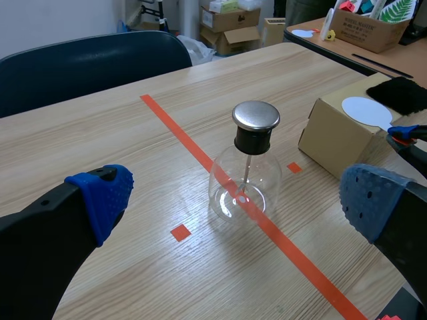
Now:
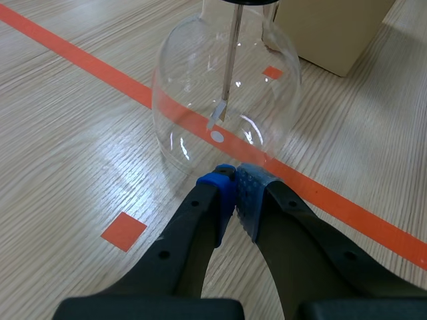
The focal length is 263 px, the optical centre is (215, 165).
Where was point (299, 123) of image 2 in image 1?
[294, 203]
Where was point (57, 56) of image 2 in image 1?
[173, 135]
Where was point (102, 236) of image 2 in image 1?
[170, 232]
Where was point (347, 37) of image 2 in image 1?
[342, 158]
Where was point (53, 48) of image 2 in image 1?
[172, 130]
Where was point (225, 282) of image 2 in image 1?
[218, 271]
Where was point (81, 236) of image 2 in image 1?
[162, 229]
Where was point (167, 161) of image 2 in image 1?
[210, 205]
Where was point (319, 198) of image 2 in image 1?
[287, 249]
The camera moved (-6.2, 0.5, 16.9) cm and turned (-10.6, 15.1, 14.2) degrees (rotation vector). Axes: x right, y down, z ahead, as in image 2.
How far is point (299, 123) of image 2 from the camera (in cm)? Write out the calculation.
Match in image 1: (294, 203)
Lens distortion: small
With the camera's turn undone = (294, 203) rotated by (10.6, -15.1, -14.2) degrees = (223, 143)
Disparity in x = 223 − 299 = -76 px
Pixels from centre = 223 − 215 = 8 px
Depth = (focal length × move right − pixels from centre × move ahead) / disparity = (263 × (-6.2) − 8 × 16.9) / (-76) = (-1630.6 − 135.2) / (-76) = -1765.8 / (-76) = 23.2 cm
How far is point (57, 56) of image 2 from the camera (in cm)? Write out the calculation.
Match in image 1: (173, 135)
Lens distortion: small
With the camera's turn undone = (173, 135) rotated by (10.6, -15.1, -14.2) degrees = (81, 102)
Disparity in y = 102 − 56 = 46 px
Pixels from centre = 102 − 165 = -63 px
Depth = (focal length × move down − pixels from centre × move ahead) / disparity = (263 × 0.5 − (-63) × 16.9) / 46 = (131.5 − (-1064.7)) / 46 = 1196.2 / 46 = 26.0 cm
